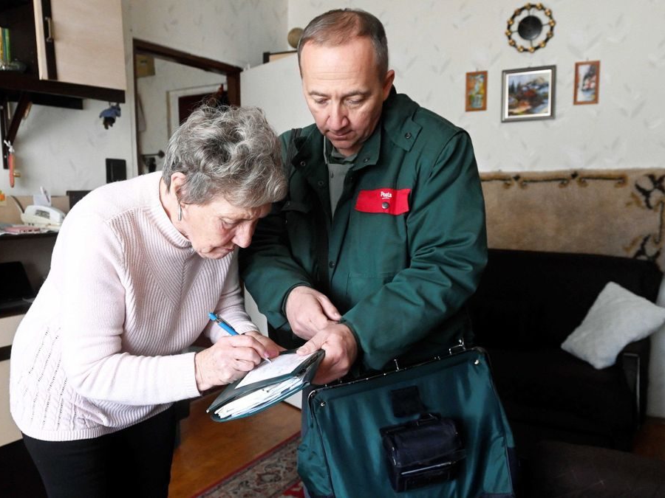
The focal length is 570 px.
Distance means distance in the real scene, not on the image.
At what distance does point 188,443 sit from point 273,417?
1.65ft

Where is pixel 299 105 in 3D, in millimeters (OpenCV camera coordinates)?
(-197, -852, 3383)

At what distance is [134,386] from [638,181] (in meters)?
2.97

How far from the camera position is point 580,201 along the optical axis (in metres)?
3.27

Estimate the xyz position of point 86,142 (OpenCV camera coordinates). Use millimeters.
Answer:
(-1243, -539, 2821)

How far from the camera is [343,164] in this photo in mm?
1228

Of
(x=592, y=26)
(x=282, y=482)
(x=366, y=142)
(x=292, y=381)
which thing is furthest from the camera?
(x=592, y=26)

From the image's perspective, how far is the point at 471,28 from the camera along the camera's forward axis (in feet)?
11.5

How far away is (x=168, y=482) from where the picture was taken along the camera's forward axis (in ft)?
4.40

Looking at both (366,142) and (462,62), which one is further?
(462,62)

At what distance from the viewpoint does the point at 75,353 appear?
96 cm

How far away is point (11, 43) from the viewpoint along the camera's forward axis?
2249mm

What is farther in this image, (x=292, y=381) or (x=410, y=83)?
(x=410, y=83)

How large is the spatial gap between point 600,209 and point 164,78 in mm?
3765

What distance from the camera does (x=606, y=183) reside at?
321cm

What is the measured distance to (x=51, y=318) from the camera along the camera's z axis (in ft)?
3.59

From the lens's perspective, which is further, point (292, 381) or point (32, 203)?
point (32, 203)

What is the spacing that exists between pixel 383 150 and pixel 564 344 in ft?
6.91

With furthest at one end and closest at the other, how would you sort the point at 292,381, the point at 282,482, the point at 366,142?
the point at 282,482, the point at 366,142, the point at 292,381

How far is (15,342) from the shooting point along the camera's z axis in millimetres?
1178

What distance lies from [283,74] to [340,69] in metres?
2.50

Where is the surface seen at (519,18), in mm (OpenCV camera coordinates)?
(1064, -1326, 3365)

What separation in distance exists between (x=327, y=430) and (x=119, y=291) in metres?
0.45
